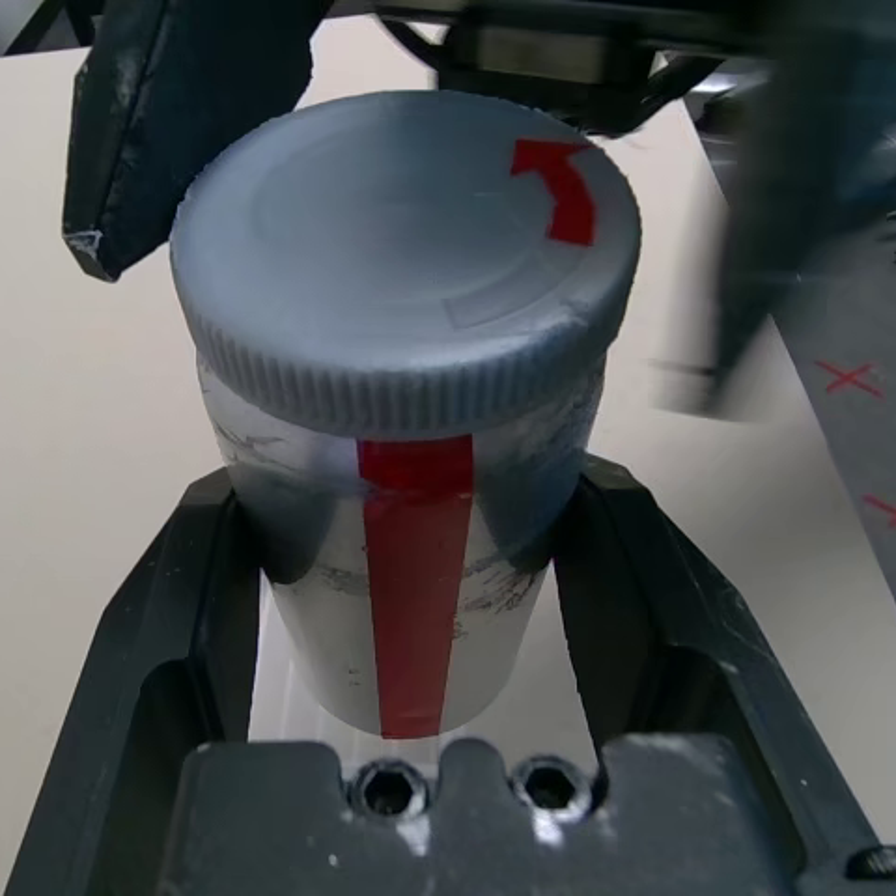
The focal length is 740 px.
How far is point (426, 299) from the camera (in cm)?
6.9
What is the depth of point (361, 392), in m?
0.067
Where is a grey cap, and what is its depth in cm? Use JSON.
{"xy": [406, 266], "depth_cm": 7.1}
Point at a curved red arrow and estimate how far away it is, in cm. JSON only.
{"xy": [546, 157], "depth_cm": 7.9}
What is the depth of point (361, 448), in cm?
7.4
